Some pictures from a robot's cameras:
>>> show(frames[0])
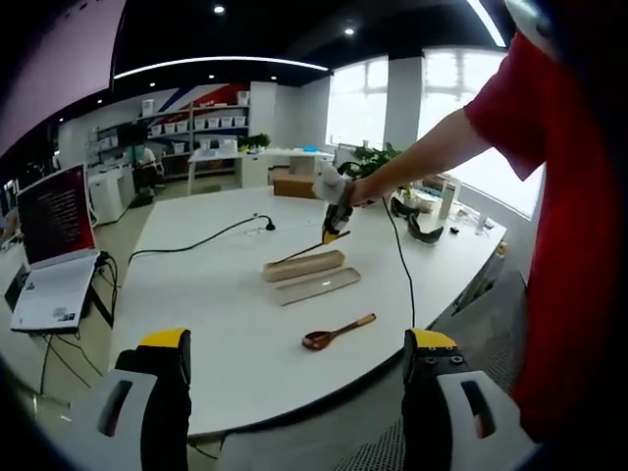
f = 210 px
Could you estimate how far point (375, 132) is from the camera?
11 feet

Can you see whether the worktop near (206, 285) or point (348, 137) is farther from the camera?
point (348, 137)

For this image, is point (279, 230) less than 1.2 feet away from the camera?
no

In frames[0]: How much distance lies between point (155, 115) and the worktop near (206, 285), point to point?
22 feet

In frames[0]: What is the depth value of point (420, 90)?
7 feet

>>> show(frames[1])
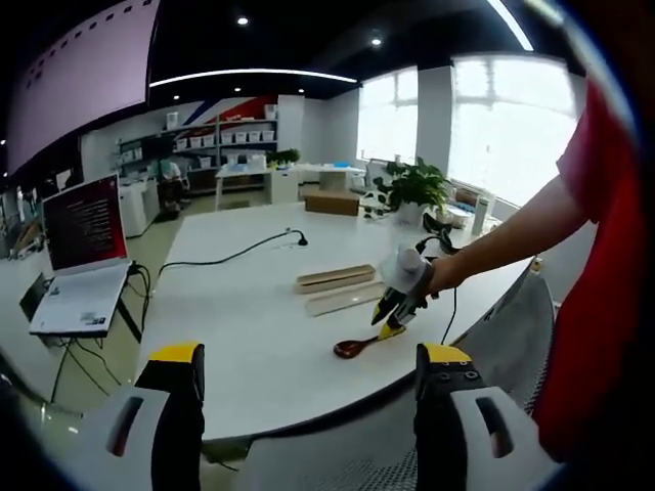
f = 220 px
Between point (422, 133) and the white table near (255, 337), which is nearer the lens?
the white table near (255, 337)

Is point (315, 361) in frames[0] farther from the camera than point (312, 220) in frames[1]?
no

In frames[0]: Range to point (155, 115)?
13 feet

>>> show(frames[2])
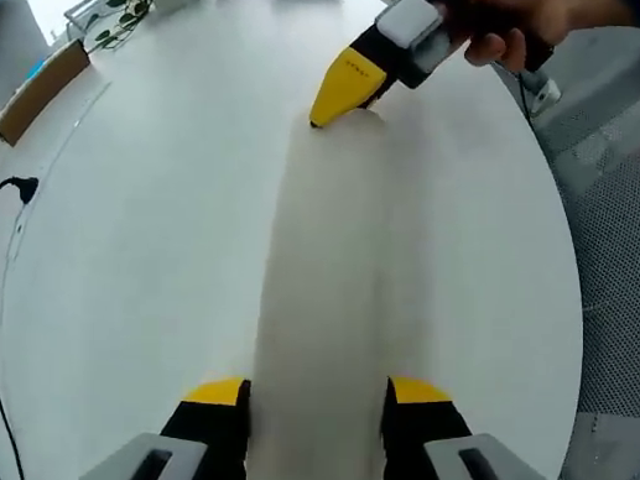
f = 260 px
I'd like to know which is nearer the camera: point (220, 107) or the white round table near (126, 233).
the white round table near (126, 233)

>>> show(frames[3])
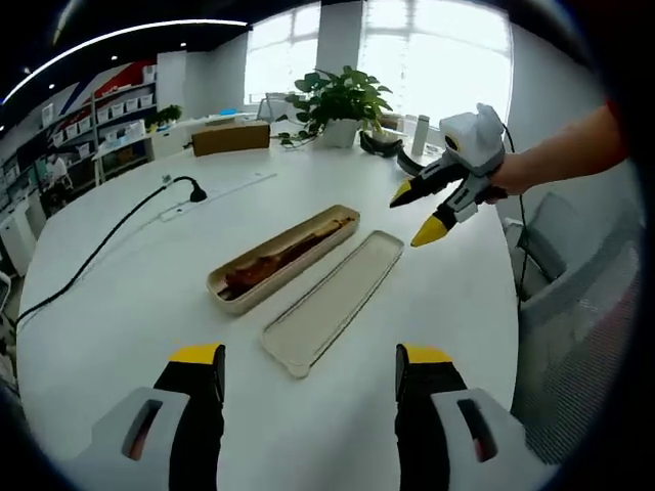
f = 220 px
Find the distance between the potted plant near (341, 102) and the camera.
2 feet

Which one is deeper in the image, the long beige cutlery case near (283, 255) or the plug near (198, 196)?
the plug

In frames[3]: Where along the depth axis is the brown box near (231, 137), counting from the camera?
2 feet

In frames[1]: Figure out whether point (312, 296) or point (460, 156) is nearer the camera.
point (312, 296)

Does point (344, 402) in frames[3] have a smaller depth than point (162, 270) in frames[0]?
yes

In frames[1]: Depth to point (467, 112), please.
6 feet

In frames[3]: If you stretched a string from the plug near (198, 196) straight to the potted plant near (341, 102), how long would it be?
2 feet

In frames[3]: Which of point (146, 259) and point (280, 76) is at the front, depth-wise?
point (146, 259)

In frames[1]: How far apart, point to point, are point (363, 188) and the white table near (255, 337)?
11 feet

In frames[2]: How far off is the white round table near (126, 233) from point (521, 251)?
1 foot

